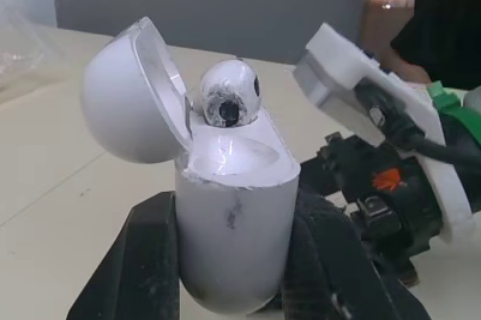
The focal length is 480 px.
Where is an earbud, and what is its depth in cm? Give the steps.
Position in the image: (229, 86)
Edge pixels: (199, 98), (260, 88)
Size in the image = √((260 - 199)² + (98 - 88)²) = 62 px
True size ≈ 1.1 cm
Depth = focal length × true size / size in the image = 480 × 1.1 / 62 = 8.5 cm
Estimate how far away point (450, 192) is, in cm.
19.1
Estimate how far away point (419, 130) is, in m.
0.173
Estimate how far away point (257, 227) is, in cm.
7.3
